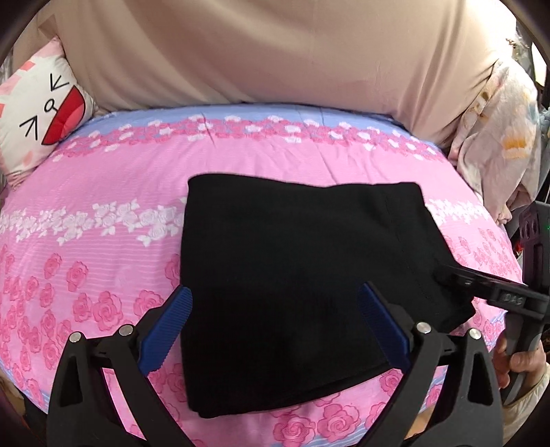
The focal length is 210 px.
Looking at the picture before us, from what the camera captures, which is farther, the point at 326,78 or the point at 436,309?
the point at 326,78

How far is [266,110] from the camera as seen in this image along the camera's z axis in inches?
18.72

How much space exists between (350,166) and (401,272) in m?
0.22

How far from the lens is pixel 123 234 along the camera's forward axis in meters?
0.19

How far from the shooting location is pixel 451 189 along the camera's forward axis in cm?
37.7

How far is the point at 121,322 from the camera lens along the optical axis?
5.14 inches

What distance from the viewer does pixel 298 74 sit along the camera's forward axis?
38.2 centimetres

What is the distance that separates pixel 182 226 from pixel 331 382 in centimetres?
20.1

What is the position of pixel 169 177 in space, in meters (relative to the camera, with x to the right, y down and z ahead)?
(-0.146, -0.065, 0.265)

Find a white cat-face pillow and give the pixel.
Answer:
[37, 113]

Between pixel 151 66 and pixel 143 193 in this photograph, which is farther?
pixel 151 66

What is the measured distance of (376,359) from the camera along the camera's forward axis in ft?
0.40

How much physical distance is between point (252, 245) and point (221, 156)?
0.623 feet

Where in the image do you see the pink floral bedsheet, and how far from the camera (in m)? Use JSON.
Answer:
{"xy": [102, 192], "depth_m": 0.228}

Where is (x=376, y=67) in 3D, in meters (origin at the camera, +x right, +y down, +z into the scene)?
(0.246, -0.371, 0.357)

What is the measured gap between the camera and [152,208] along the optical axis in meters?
0.22

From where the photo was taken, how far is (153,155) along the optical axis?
0.30 m

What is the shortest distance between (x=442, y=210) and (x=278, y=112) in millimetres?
431

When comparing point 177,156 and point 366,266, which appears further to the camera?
point 177,156

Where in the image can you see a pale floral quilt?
[498, 137]

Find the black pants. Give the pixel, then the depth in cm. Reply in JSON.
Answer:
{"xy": [292, 261], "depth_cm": 17.7}
